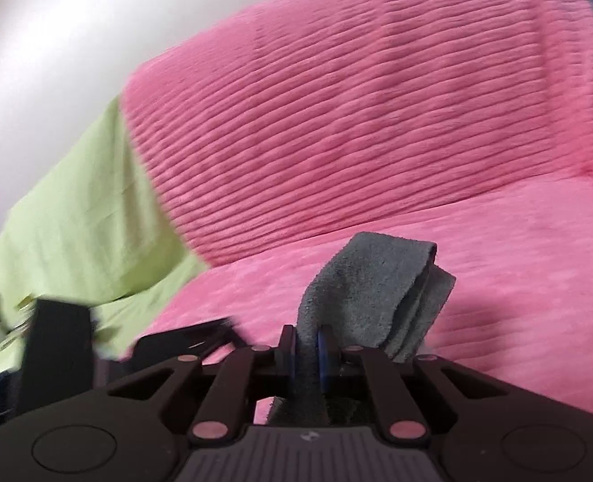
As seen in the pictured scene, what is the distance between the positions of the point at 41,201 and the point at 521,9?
128.5 centimetres

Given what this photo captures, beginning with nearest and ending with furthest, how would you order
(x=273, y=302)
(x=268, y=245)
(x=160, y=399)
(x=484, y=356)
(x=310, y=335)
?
(x=160, y=399)
(x=310, y=335)
(x=484, y=356)
(x=273, y=302)
(x=268, y=245)

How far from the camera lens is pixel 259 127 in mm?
484

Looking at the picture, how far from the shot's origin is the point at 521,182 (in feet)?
1.357

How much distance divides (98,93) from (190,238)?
63.3cm

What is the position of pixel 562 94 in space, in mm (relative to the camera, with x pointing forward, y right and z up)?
(340, 378, 216)

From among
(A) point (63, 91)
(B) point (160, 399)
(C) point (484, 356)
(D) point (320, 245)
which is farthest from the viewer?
(A) point (63, 91)

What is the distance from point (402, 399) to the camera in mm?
65

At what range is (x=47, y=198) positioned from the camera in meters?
0.837

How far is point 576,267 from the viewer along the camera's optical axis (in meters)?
0.229

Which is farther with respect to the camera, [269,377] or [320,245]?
[320,245]

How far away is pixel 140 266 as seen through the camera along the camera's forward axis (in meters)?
0.727

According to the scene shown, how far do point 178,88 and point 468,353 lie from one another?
55.9 centimetres

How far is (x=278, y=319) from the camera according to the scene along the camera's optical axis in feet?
1.207

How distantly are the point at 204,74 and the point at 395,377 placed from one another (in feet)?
1.780

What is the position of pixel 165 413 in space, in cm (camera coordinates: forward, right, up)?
(6.0, -2.7, -3.5)

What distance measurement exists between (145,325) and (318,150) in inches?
17.68

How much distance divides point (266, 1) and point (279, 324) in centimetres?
50.9

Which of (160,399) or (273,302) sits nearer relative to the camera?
(160,399)

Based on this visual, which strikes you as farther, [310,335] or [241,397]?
[310,335]

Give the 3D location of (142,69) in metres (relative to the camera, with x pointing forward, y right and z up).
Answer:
(0.557, -0.303, 0.339)

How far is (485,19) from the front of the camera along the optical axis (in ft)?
1.141

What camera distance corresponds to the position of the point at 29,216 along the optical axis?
0.930 m
